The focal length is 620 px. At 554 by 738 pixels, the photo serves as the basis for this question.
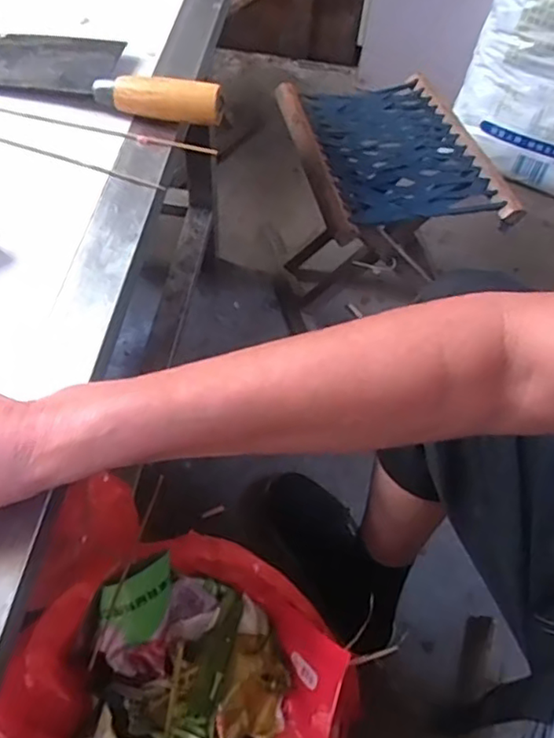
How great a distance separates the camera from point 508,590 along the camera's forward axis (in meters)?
0.500

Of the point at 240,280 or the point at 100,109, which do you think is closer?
the point at 100,109

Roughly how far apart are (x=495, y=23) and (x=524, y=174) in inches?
11.39

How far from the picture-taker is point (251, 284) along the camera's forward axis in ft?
3.519

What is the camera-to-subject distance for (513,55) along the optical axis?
1.139 m

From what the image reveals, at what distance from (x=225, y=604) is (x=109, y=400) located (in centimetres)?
34.0

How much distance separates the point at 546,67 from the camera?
1.118m

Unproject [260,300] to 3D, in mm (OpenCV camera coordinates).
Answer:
(-28, -118, 1059)

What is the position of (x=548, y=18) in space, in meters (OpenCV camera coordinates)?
(0.490, -0.634, 1.078)

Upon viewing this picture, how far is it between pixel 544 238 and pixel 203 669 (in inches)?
39.21

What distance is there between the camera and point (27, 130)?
0.470 metres

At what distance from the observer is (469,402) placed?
31.7 centimetres

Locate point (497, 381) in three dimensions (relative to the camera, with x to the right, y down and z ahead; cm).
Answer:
(11.1, 0.6, 31.1)

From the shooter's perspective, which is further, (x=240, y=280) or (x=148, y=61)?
(x=240, y=280)

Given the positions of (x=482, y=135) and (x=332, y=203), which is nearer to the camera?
(x=332, y=203)

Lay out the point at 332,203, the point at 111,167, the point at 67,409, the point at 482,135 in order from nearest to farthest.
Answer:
1. the point at 67,409
2. the point at 111,167
3. the point at 332,203
4. the point at 482,135

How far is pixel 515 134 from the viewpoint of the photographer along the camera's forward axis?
1176mm

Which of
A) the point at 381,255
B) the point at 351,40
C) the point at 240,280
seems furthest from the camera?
the point at 351,40

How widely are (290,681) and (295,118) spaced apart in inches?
27.32

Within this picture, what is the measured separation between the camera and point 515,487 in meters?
0.487

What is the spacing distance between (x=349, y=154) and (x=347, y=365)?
1.990 feet

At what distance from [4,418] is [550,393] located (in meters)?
0.258

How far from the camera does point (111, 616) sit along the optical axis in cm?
51.6
